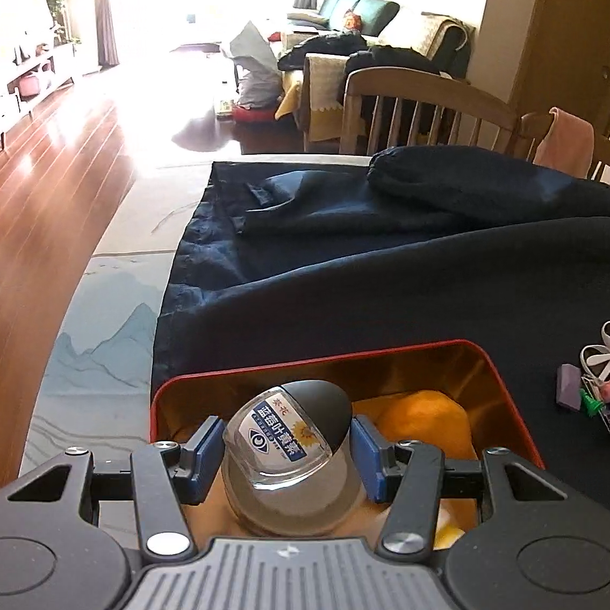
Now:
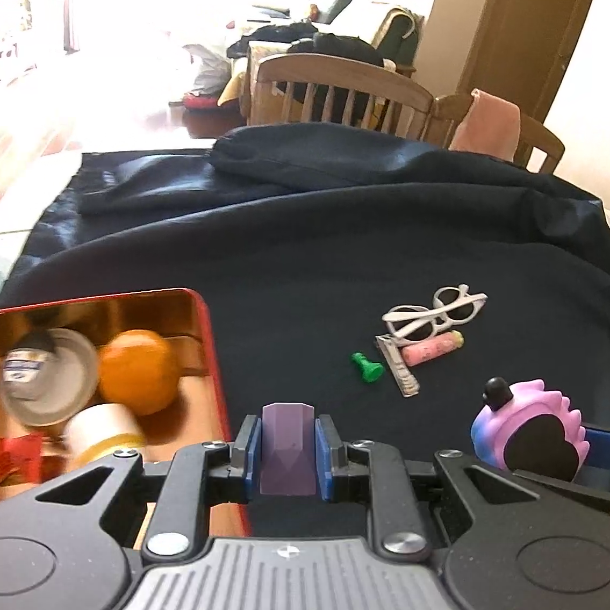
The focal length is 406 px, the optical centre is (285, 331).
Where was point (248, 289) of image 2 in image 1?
[463, 330]
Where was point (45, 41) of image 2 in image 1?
[80, 56]
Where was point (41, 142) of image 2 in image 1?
[87, 156]
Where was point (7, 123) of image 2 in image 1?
[48, 137]
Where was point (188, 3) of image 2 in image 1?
[224, 16]
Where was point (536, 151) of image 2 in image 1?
[607, 168]
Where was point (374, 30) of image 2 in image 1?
[427, 42]
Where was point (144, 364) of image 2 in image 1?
[456, 433]
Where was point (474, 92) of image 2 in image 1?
[553, 111]
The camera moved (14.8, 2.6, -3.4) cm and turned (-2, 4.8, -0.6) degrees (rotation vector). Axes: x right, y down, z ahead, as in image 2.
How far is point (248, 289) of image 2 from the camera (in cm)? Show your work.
In image 1: (463, 330)
Lens distortion: too large to triangulate
Depth ≈ 34.4 cm
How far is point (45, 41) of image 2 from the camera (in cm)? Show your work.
In image 1: (80, 56)
Lens distortion: too large to triangulate
Depth ≈ 272.6 cm
